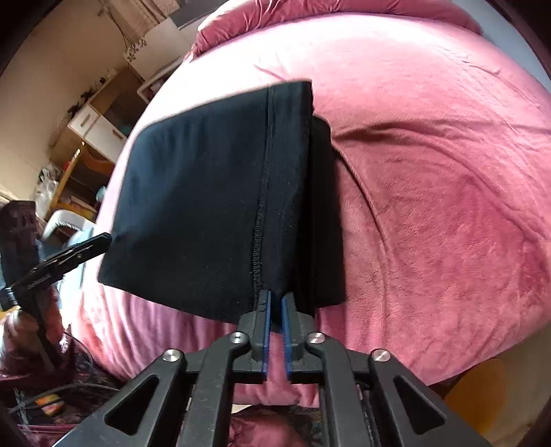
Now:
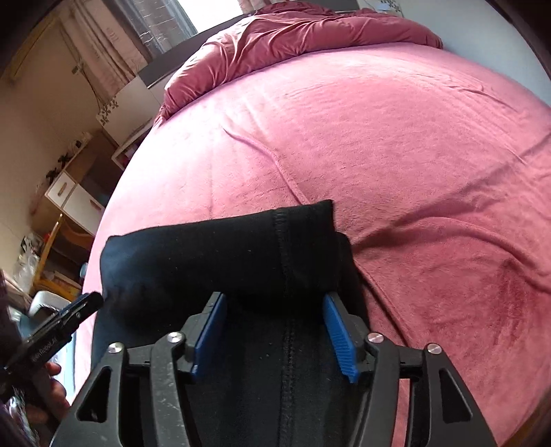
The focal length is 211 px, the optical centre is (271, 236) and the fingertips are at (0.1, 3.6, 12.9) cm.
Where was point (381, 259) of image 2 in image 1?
[356, 148]
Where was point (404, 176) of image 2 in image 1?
[386, 102]
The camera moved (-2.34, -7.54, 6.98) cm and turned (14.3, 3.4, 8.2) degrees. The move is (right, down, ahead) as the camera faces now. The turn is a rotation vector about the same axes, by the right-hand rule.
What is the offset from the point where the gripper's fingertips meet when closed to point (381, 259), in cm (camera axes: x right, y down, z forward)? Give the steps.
In image 1: (356, 148)
Lens distortion: too large to triangulate
Estimated depth: about 15.6 cm
Right of the camera: about 9.1 cm
Down from the camera: about 1.9 cm
Offset = (right, down, depth) - fingertips = (9.1, 1.9, 15.6) - (0.1, 3.6, 12.9) = (9.0, -1.7, 2.7) cm
Would closing now pinch that exact spot? no
